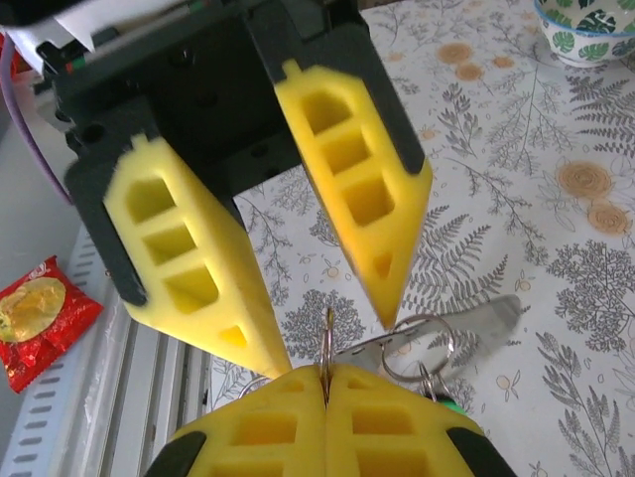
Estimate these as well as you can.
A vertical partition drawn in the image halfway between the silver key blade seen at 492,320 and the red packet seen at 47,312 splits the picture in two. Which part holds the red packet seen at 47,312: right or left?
left

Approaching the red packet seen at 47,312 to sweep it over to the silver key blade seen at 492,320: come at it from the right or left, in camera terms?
left

